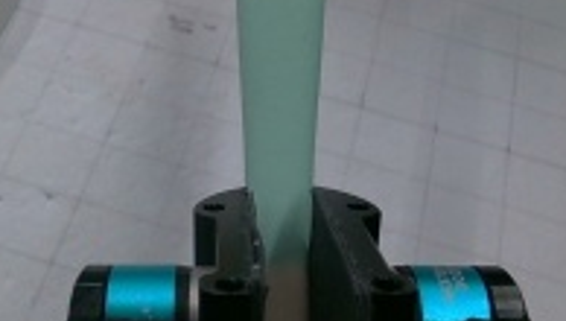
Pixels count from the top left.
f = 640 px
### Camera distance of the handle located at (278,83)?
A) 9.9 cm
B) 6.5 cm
A

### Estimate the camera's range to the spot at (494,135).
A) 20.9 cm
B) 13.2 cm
A

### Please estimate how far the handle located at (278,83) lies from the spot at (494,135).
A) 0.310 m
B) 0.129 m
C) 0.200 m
B

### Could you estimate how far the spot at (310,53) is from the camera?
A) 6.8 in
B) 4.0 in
B

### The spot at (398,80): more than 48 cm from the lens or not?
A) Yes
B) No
B

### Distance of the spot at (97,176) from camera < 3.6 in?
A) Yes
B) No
B

